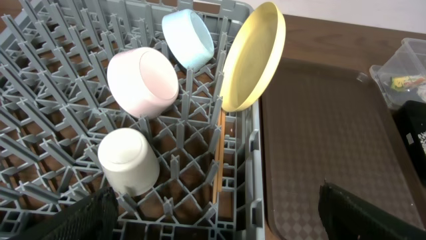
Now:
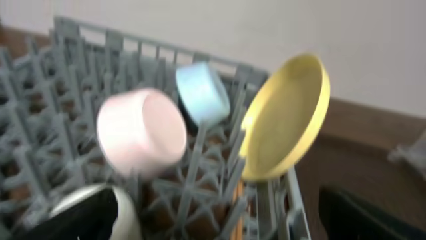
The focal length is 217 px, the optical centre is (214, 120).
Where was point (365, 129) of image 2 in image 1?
[347, 51]
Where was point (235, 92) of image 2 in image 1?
[220, 28]
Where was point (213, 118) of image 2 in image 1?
[199, 62]
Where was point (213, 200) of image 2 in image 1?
[202, 127]
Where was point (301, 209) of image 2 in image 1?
[258, 131]
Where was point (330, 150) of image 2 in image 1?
[306, 76]
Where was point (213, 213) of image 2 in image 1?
[203, 136]
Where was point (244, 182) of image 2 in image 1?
[227, 112]
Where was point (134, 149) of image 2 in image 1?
[139, 99]
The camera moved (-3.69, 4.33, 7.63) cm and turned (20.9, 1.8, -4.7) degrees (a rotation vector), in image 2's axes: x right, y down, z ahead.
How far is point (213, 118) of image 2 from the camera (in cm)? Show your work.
In image 1: (199, 62)
Lens distortion: small
Corrected for the turn = (199, 62) rotated by (-20.9, -1.8, 4.7) degrees = (194, 141)
Disparity in y = 141 - 118 = 23 px
Pixels from centre = 141 - 120 = 21 px
Depth = (focal length * move down - pixels from centre * move ahead) / disparity = (217 * 4.33 - 21 * 7.63) / 23 = (939.61 - 160.23) / 23 = 779.38 / 23 = 33.9 cm
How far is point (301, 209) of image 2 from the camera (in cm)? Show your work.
In image 1: (258, 131)
Lens distortion: small
Corrected for the turn = (258, 131) rotated by (-20.9, -1.8, 4.7) degrees = (250, 219)
Disparity in x = 250 - 301 = -51 px
Pixels from centre = 250 - 214 = 36 px
Depth = (focal length * move right - pixels from centre * move ahead) / disparity = (217 * (-3.69) - 36 * 7.63) / (-51) = (-800.73 - 274.68) / (-51) = -1075.41 / (-51) = 21.1 cm
